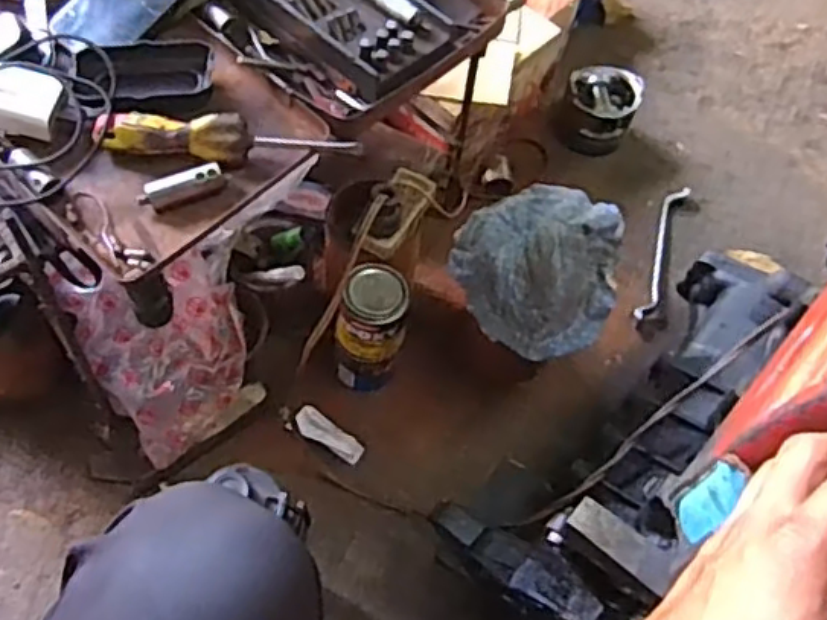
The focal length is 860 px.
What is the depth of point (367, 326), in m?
0.88
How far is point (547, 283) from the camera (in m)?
0.78
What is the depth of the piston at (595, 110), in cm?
115.1
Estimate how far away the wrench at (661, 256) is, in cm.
106.0
